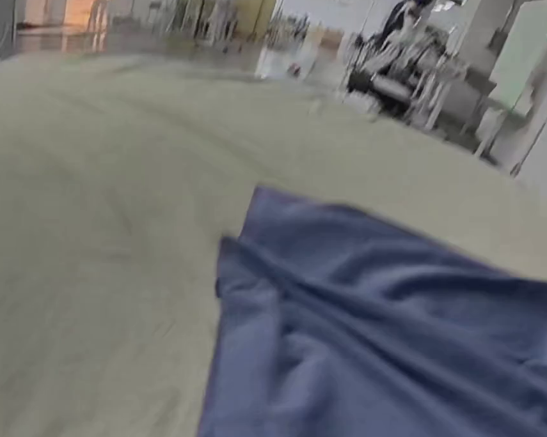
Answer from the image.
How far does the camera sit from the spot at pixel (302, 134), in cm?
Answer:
52.3 cm.
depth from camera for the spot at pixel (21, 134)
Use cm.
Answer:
33.9 cm.
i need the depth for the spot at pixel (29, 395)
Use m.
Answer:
0.126 m.
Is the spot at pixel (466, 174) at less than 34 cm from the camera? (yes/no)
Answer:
No.
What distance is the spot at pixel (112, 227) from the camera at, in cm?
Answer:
23.7 cm.
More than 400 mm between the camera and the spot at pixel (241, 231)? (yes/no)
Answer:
No.
